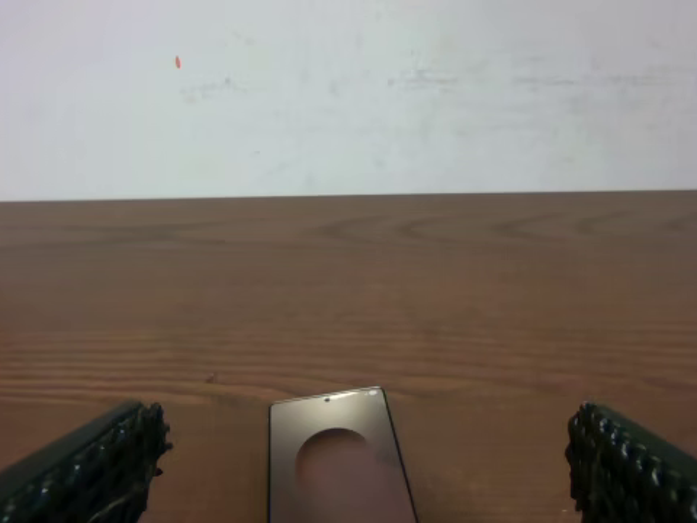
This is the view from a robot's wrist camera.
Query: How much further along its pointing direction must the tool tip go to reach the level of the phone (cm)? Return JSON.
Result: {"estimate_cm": 11.8}
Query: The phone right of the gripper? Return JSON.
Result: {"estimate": false}
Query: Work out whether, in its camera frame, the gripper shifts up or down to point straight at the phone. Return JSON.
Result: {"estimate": "down"}
